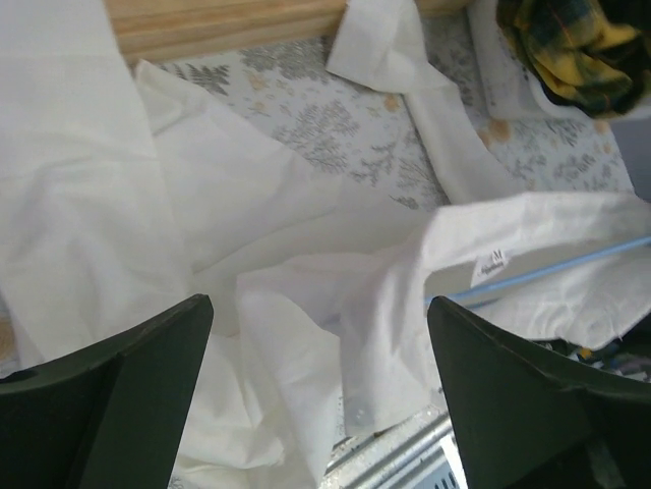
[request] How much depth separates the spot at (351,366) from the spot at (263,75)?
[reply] 23.6 cm
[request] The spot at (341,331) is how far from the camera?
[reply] 19.6 cm
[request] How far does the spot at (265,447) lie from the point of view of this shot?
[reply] 31.1 cm
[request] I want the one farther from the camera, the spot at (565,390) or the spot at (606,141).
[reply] The spot at (606,141)
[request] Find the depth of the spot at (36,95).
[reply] 29.6 cm
